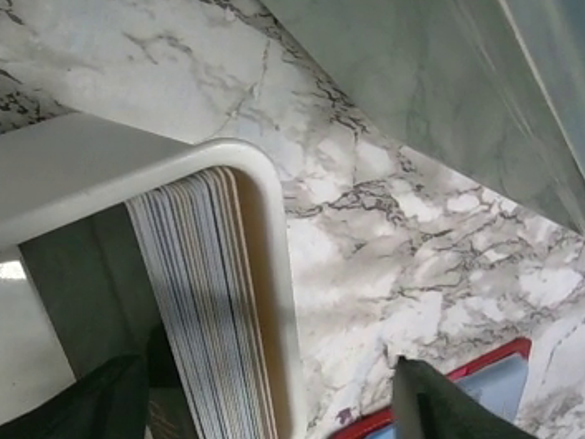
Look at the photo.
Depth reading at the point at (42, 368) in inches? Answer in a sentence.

That's 7.0 inches.

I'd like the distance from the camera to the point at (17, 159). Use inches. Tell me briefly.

Maybe 5.3 inches.

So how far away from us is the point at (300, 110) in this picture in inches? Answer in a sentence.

I'd say 8.4 inches.

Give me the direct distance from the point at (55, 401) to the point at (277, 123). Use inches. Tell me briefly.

Straight line: 4.8 inches.

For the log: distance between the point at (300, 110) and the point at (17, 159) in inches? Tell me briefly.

4.0 inches or so.

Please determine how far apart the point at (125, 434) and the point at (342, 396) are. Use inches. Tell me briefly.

Roughly 6.7 inches.

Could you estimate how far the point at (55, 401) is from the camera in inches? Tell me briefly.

Looks like 4.4 inches.

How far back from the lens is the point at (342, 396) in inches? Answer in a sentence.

The camera is 11.2 inches from the point at (342, 396).

